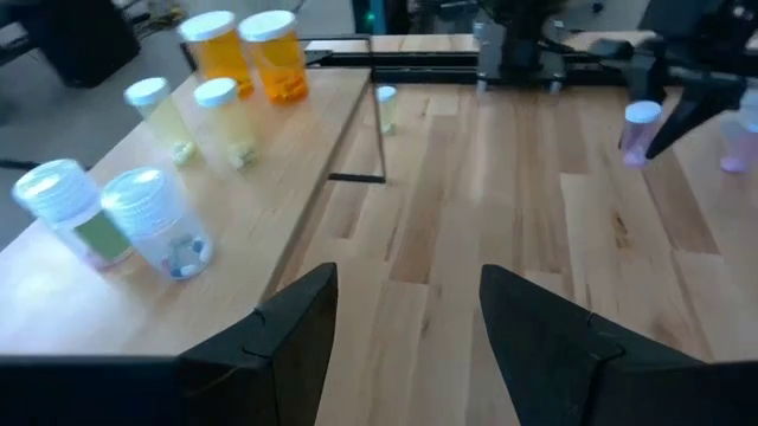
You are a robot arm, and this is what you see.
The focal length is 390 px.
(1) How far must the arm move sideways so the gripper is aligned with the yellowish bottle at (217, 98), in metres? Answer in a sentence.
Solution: The TCP must translate sideways to align with the yellowish bottle at (217, 98), by 0.116 metres left.
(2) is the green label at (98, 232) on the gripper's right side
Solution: No.
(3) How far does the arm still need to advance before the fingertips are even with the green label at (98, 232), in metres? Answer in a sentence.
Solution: The remaining forward travel before the fingers are even with the green label at (98, 232) is 0.103 metres.
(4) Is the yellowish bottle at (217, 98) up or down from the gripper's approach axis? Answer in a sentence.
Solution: In the end effector's frame, pointing straight at the yellowish bottle at (217, 98) requires the gripper to move up.
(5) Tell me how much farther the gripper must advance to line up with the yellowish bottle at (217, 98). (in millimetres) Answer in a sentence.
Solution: Depth-wise, along the approach, the yellowish bottle at (217, 98) lies in front of the fingers by 158 millimetres.
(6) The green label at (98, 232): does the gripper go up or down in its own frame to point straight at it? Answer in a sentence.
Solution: In the tool frame, the vertical direction toward the green label at (98, 232) is down.
